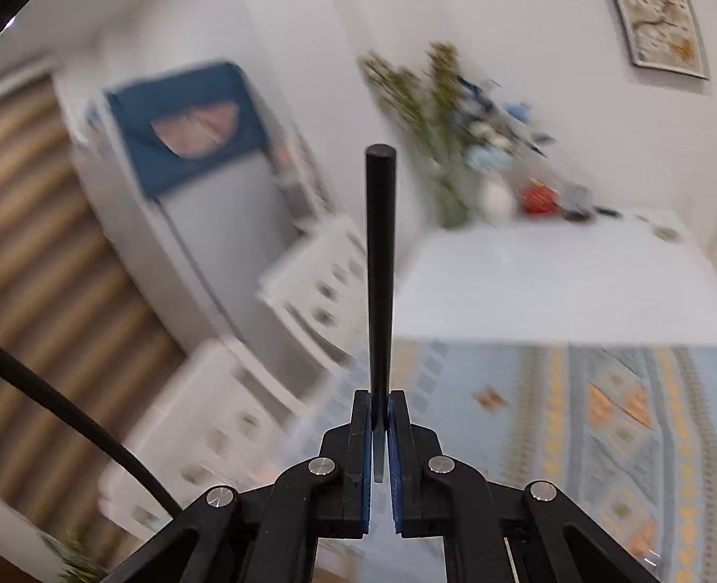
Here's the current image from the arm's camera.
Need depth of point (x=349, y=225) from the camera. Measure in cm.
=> About 85.1 centimetres from the camera.
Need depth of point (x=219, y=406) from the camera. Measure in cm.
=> About 46.4 centimetres from the camera.
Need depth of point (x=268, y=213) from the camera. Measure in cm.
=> About 118.7 centimetres from the camera.
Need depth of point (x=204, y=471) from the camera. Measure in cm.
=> About 41.4 centimetres from the camera.
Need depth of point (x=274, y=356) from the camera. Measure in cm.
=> About 121.0 centimetres from the camera.
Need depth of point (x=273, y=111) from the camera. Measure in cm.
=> About 105.1 centimetres from the camera.
